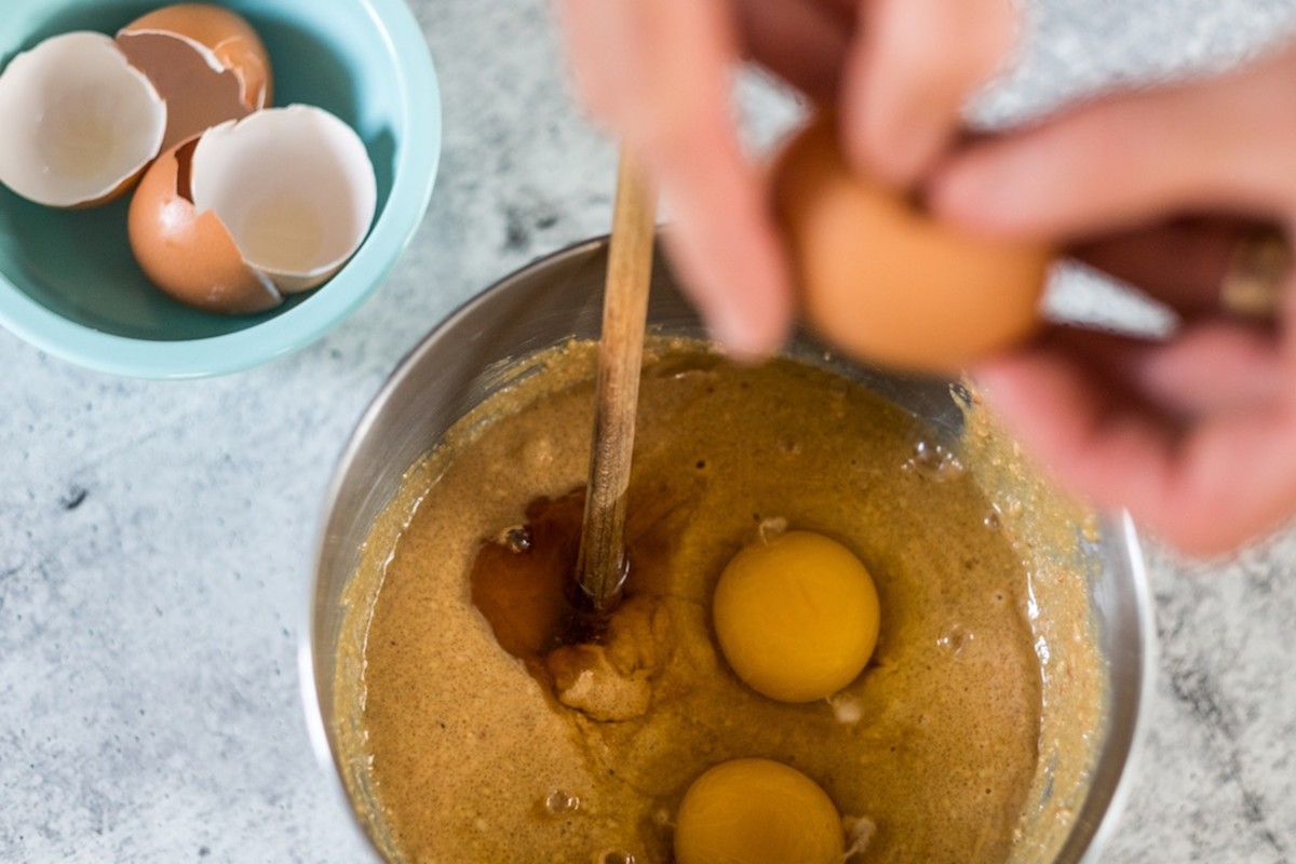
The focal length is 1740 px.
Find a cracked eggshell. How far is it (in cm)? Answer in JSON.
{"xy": [253, 208], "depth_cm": 44.3}
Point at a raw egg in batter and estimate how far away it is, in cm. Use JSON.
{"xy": [796, 616], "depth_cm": 40.8}
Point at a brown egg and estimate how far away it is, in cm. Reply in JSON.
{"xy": [899, 266], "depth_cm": 28.5}
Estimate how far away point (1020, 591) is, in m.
0.422
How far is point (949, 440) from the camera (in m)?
0.431
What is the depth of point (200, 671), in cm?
44.1
